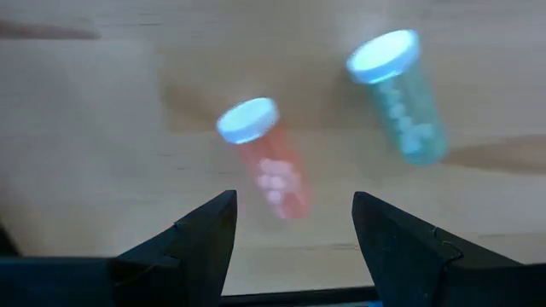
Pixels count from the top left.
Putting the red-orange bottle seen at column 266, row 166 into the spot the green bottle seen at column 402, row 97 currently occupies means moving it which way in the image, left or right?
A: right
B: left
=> A
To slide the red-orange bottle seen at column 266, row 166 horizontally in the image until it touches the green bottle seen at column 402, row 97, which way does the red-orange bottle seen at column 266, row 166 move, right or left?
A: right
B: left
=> A
